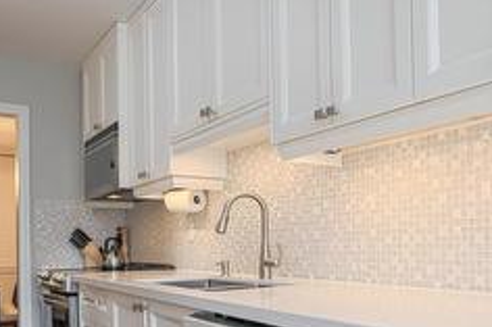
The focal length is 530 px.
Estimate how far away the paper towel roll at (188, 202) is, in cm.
285.4
